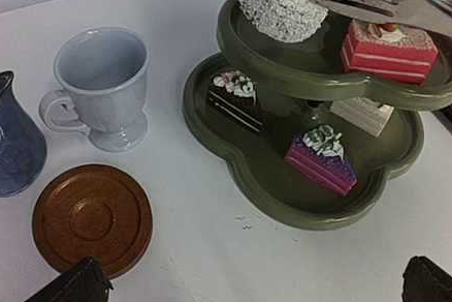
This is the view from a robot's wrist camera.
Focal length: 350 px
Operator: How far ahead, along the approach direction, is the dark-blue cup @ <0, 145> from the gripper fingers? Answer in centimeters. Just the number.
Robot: 14.4
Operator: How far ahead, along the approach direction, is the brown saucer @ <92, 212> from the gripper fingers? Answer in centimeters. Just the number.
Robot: 14.3
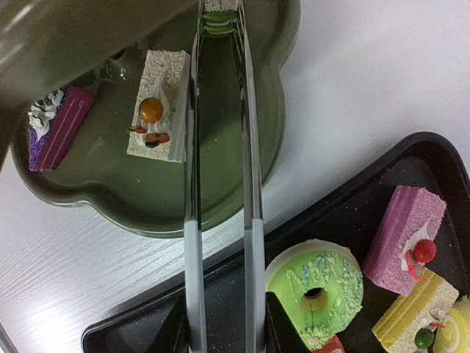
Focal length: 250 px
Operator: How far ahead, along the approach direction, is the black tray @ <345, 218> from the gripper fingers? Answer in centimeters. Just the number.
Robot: 6.8
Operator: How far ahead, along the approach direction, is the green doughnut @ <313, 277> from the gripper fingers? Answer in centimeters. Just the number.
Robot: 3.0
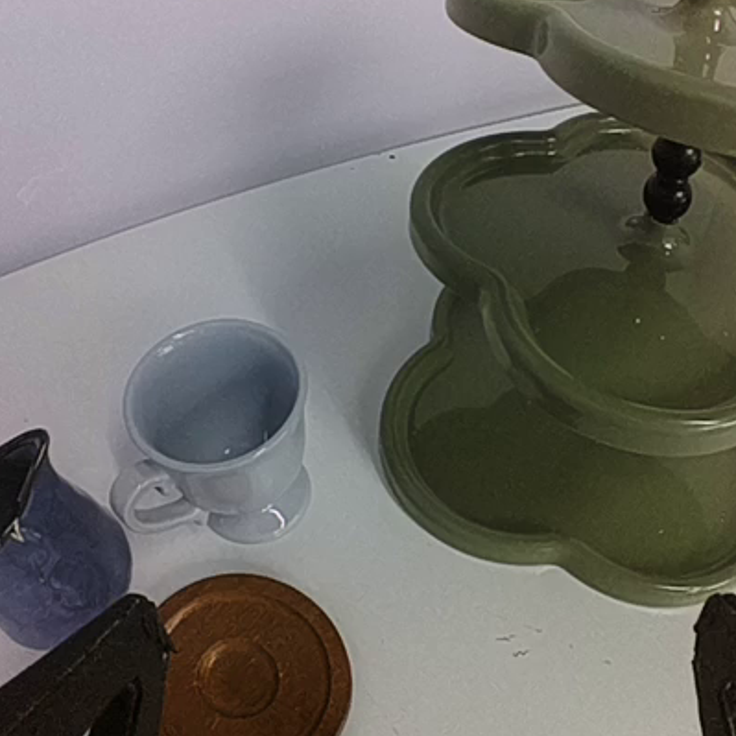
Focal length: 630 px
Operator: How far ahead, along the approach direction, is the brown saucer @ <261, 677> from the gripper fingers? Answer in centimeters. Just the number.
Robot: 9.7
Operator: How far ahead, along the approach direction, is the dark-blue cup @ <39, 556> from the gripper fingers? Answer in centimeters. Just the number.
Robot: 10.3
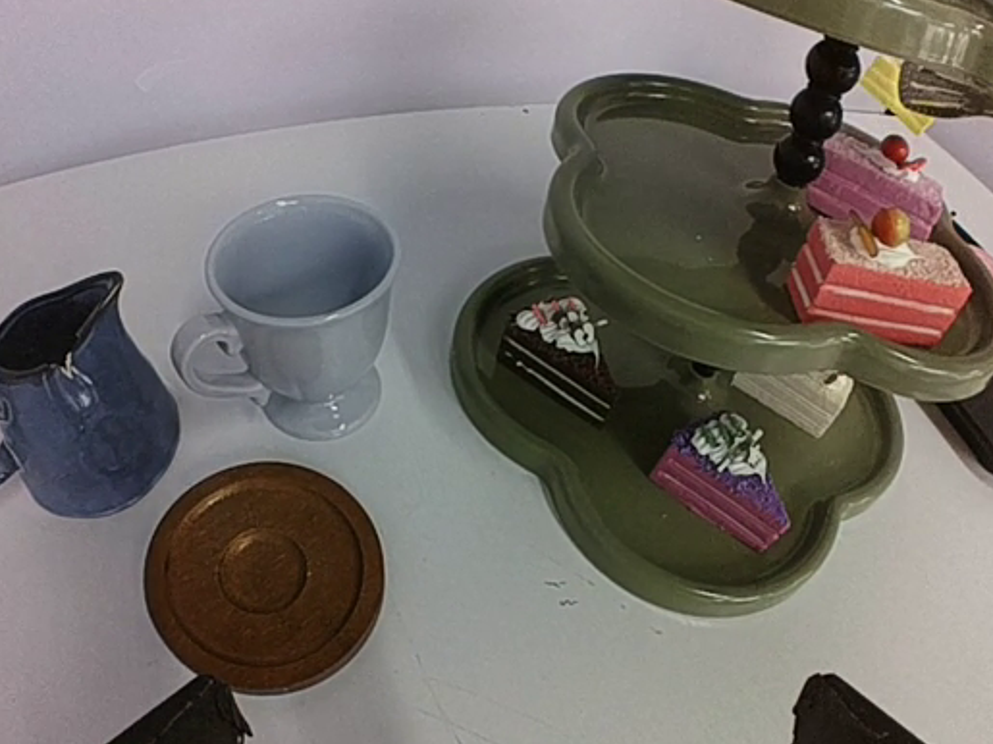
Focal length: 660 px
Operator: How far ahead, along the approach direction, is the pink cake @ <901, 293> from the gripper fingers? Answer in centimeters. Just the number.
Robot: 14.2
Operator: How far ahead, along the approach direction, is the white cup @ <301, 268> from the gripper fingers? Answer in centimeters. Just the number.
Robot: 24.5
